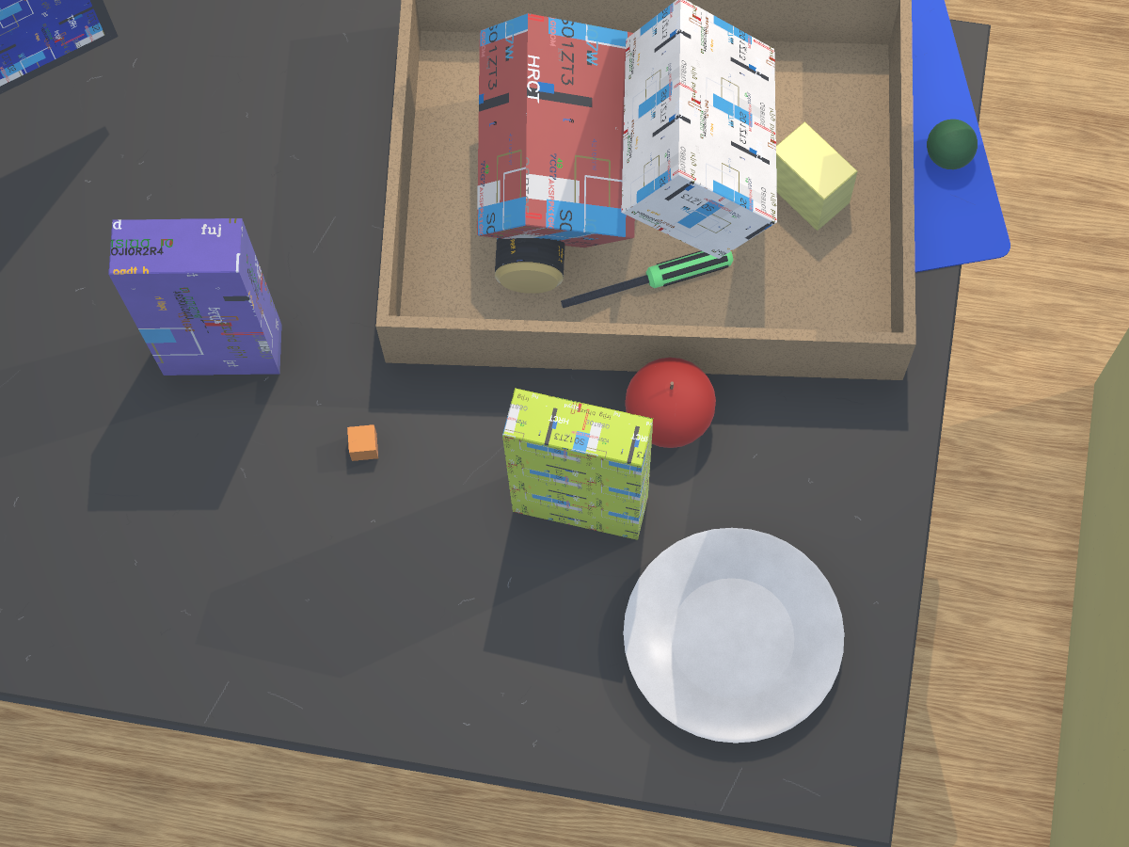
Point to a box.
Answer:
(699, 130)

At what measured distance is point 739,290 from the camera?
5.488 feet

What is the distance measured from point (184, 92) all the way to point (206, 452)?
1.023ft

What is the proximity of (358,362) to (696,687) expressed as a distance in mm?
365

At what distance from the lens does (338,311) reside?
5.504 ft

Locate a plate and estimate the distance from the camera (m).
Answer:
(734, 635), 1.581 m

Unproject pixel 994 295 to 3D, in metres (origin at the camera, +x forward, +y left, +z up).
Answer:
(2.489, -0.501, 0.149)

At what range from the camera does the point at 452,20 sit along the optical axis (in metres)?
1.74

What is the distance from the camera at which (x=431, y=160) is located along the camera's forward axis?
1.72 m

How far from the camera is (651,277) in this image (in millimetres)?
1660

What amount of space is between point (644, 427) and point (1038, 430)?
1092 mm

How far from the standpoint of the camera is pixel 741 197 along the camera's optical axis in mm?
1545

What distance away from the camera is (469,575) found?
1.60 metres

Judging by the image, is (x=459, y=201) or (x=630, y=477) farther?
(x=459, y=201)

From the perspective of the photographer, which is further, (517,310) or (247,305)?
(517,310)

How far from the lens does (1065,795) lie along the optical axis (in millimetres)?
2230

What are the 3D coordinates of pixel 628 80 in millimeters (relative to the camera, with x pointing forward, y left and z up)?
(1610, -48, 258)

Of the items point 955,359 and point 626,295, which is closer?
point 626,295

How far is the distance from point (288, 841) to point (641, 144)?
1.04 m
